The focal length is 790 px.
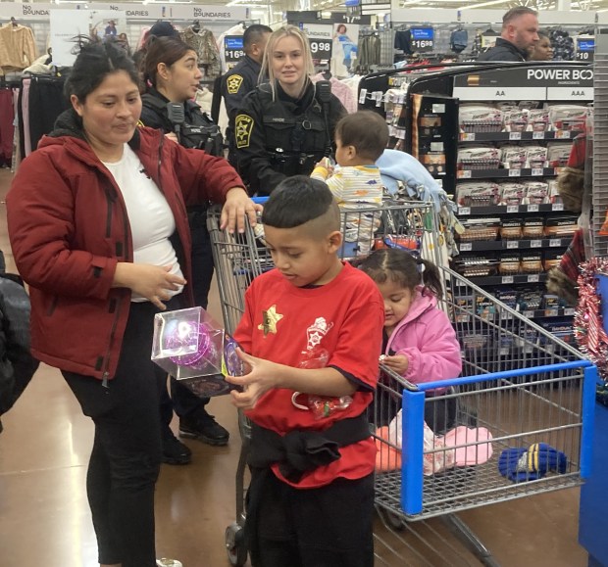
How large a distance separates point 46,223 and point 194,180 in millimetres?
628

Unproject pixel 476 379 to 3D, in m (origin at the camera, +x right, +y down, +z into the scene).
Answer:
(0.43, 0.24, 1.97)

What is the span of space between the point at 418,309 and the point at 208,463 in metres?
1.55

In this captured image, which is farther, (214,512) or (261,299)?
(214,512)

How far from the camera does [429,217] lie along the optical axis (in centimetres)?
273

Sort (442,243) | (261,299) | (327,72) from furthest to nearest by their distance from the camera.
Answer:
(327,72)
(442,243)
(261,299)

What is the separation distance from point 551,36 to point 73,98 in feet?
26.0

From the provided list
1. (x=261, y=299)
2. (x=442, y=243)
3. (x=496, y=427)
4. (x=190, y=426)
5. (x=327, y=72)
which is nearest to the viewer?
(x=261, y=299)

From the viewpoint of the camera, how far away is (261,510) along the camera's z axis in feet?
6.22

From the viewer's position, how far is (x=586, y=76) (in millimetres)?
4758

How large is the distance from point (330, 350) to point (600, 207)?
119 cm

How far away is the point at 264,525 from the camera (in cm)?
189

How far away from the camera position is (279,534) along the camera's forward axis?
1.88m

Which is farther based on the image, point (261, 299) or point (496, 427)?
point (496, 427)

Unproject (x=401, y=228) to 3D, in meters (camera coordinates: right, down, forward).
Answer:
(0.35, -0.20, 2.86)

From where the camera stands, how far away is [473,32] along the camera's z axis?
10773mm

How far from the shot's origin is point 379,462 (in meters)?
2.15

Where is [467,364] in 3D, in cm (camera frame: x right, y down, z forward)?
(59, 29, 284)

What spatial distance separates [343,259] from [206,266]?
1.15 meters

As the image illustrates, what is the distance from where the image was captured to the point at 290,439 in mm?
1772

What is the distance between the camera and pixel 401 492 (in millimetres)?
2004

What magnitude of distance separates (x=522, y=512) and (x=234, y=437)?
142cm

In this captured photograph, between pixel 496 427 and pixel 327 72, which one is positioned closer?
pixel 496 427
